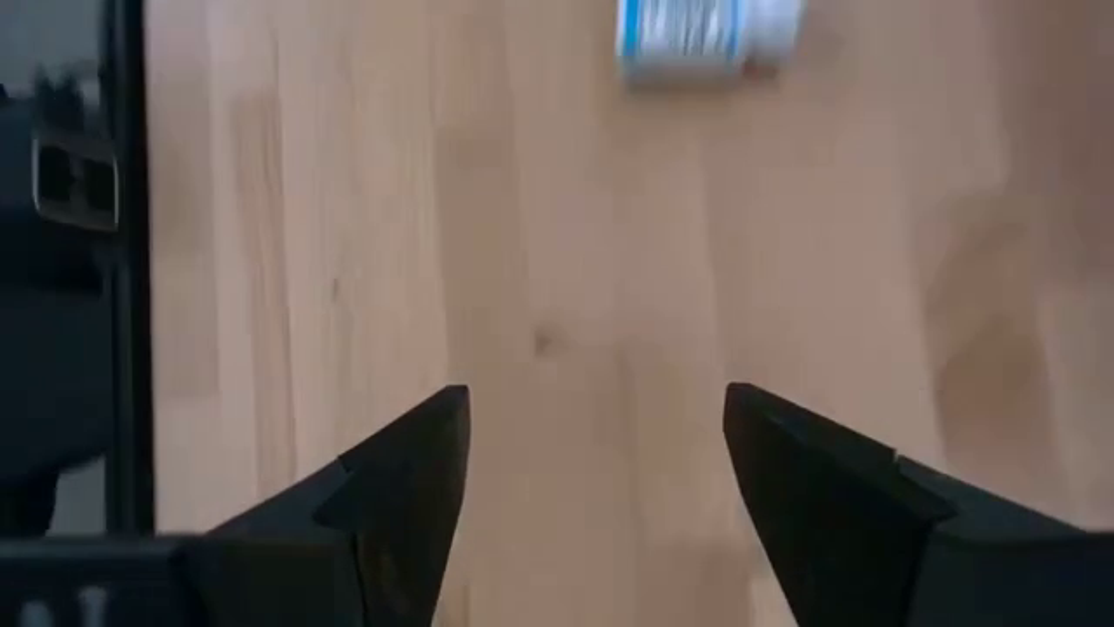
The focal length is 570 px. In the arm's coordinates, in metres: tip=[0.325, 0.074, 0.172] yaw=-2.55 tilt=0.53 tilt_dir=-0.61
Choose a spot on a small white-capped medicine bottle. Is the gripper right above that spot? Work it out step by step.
Small white-capped medicine bottle: pixel (683, 37)
Going straight down, the gripper lands at: (649, 396)
Offset right in the picture ≈ 0.021 m
Offset up in the picture ≈ 0.163 m
Picture right, in the arm's axes = (cos(yaw), sin(yaw)) = (cos(-2.55), sin(-2.55)) = (-0.830, -0.558)
Picture up, in the arm's axes = (-sin(yaw), cos(yaw)) = (0.558, -0.830)
Move = offset right × picture right + offset up × picture up = 0.021 × (-0.830, -0.558) + 0.163 × (0.558, -0.830) = (0.074, -0.147) m
Goal = tip + move = (0.325, 0.074) + (0.074, -0.147) = (0.399, -0.073) m
Length of the move = √(0.074² + (-0.147)²) = 0.165 m
Lined up (within 0.02 m)? 0.165 ≥ 0.02, so no
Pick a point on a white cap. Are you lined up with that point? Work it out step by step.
White cap: pixel (775, 46)
Going straight down, the gripper lands at: (649, 396)
Offset right in the picture ≈ 0.062 m
Offset up in the picture ≈ 0.161 m
Picture right, in the arm's axes = (cos(yaw), sin(yaw)) = (cos(-2.55), sin(-2.55)) = (-0.830, -0.558)
Picture up, in the arm's axes = (-sin(yaw), cos(yaw)) = (0.558, -0.830)
Move = offset right × picture right + offset up × picture up = 0.062 × (-0.830, -0.558) + 0.161 × (0.558, -0.830) = (0.038, -0.168) m
Goal = tip + move = (0.325, 0.074) + (0.038, -0.168) = (0.363, -0.094) m
Length of the move = √(0.038² + (-0.168)²) = 0.172 m
Lined up (within 0.02 m)? 0.172 ≥ 0.02, so no
